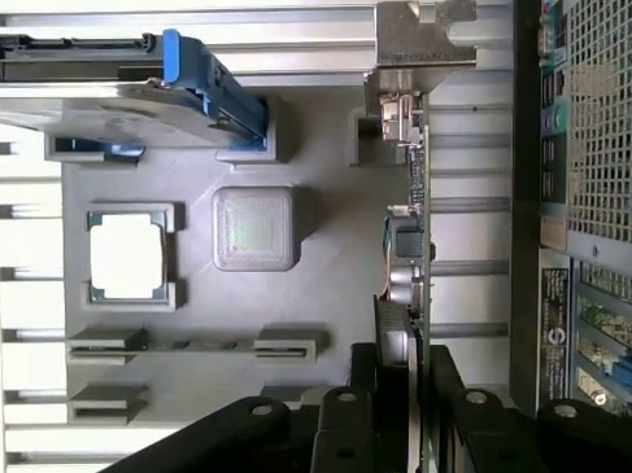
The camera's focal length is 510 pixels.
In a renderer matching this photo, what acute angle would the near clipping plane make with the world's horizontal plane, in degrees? 8
